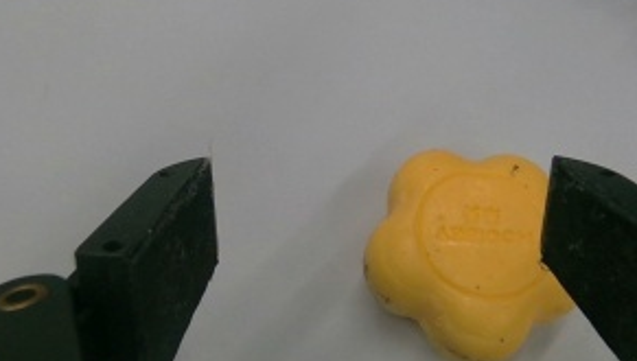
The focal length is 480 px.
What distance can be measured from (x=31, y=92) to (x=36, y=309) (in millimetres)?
175

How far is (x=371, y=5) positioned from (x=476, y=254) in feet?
0.461

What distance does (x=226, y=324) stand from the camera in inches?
6.32

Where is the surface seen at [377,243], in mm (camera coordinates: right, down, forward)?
(17, 18, 138)

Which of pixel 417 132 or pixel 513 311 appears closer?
pixel 513 311

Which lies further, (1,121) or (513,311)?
(1,121)

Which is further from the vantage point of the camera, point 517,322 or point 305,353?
point 305,353

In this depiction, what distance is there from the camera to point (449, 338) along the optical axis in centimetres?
12.9

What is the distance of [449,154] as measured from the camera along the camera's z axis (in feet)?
0.497

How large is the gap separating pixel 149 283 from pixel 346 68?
153 mm

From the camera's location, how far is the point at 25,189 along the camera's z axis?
0.186m

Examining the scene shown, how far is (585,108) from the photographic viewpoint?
0.634 ft

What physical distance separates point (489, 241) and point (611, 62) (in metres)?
0.129

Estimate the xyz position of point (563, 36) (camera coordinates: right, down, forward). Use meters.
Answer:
(0.112, -0.066, 0.211)

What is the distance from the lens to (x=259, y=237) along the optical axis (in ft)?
0.570

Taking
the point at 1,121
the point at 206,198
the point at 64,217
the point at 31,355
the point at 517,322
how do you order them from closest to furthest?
the point at 31,355
the point at 206,198
the point at 517,322
the point at 64,217
the point at 1,121

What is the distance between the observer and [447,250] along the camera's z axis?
0.132 meters

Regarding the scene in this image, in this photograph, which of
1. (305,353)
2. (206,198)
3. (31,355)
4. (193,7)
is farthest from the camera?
(193,7)

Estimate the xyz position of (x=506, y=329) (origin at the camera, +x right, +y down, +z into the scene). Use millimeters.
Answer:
(50, 39, 125)

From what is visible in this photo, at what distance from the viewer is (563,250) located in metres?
0.091

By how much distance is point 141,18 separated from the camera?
0.736 feet

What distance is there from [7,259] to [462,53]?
199 millimetres
